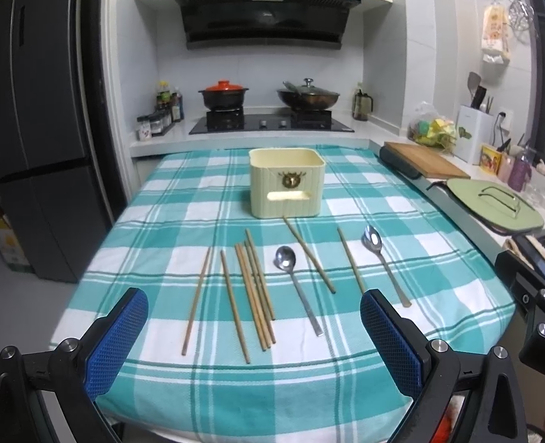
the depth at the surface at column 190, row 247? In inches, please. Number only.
18.5
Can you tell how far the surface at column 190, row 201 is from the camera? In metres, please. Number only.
0.619
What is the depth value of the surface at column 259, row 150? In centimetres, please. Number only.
59.6
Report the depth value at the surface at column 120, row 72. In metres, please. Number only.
0.737
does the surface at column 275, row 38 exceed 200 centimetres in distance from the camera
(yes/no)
No
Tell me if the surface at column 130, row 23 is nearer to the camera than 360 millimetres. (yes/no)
No
